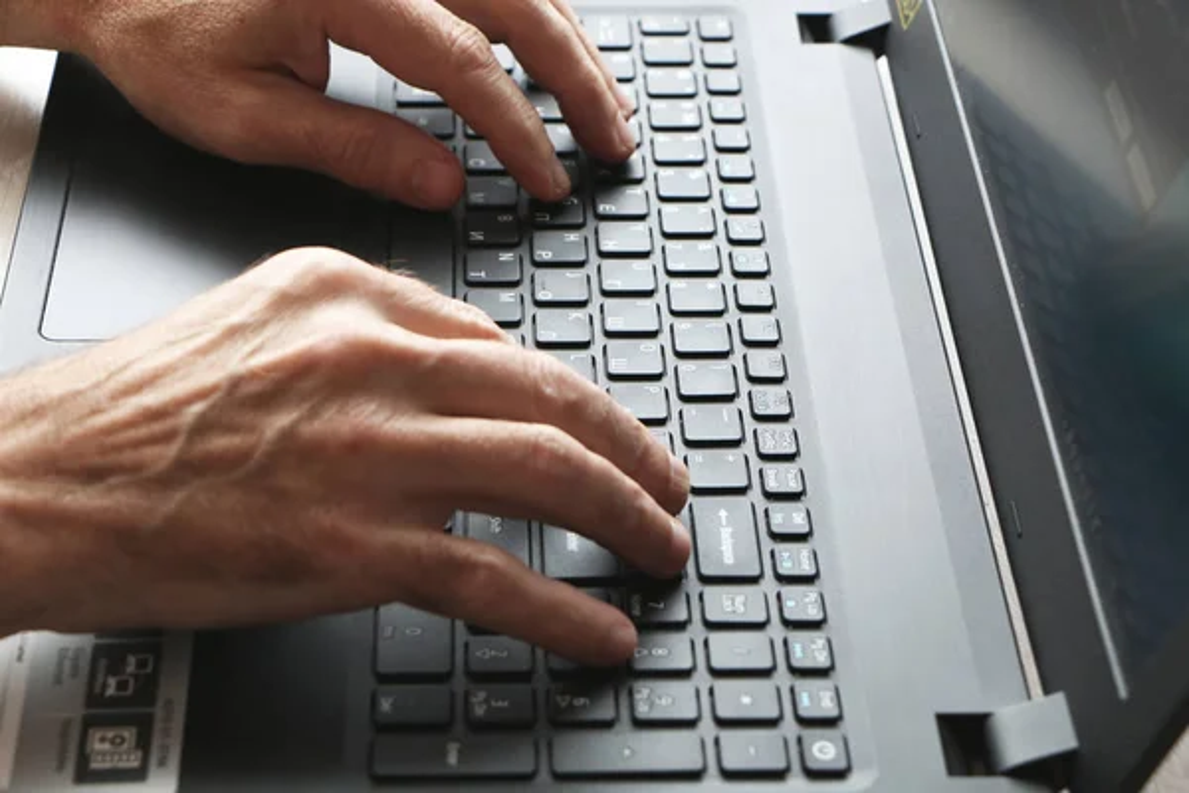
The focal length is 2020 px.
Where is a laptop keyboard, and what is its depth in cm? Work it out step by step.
Pixel: (698, 397)
Edges: (627, 778), (656, 16)
Apparent span = √((656 - 627)² + (778 - 16)²) = 763 px
Real span ≈ 33.0 cm
Distance from the camera = focal length · real span / apparent span = 2020 · 33.0 / 763 = 87.4 cm
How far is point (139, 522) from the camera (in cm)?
78.1
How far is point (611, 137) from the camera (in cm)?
97.0
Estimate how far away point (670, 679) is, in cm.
81.2
